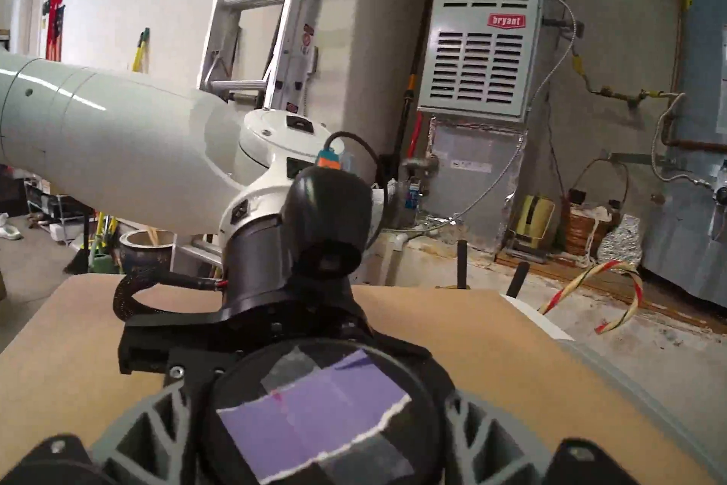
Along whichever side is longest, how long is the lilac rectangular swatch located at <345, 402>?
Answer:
roughly 0.045 meters
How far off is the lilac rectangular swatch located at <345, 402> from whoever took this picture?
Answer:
roughly 0.097 meters
